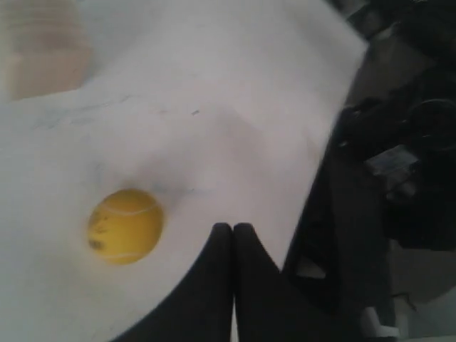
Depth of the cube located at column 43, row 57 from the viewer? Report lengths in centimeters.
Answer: Close to 28.9 centimeters.
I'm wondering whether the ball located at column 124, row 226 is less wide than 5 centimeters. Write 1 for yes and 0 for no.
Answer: 0
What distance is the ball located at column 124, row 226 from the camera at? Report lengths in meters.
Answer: Somewhere near 0.267 meters.
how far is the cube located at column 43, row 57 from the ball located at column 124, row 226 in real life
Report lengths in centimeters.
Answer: It's about 15.3 centimeters.
